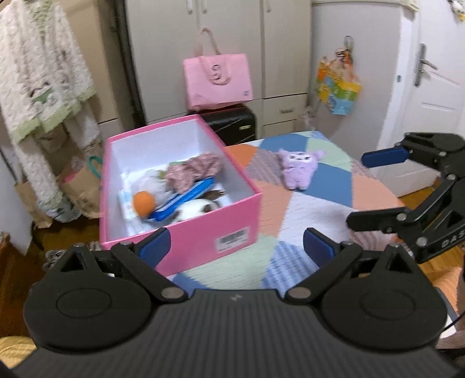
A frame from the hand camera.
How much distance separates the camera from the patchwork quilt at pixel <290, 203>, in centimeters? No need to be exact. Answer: 40 centimeters
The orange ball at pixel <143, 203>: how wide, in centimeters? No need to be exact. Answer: 4 centimeters
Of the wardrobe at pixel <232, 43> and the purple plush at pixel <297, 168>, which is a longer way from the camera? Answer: the wardrobe
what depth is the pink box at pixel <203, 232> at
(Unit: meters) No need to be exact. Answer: 0.26 meters
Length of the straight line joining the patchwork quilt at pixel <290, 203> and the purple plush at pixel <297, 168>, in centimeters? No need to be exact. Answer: 7 centimeters
